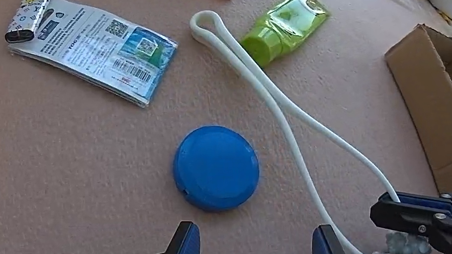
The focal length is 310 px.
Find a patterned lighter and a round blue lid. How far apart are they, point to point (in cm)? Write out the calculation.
Patterned lighter: at (32, 8), depth ≈ 14.7 cm
Round blue lid: at (215, 165), depth ≈ 17.0 cm
Difference across the image ≈ 16.3 cm
Depth difference = 17.0 − 14.7 = 2.3 cm
Distance = √(difference across the image² + depth difference²) = √(16.3² + 2.3²) = 16.5 cm
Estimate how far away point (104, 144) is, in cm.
15.8
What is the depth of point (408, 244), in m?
0.181
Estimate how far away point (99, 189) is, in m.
0.148
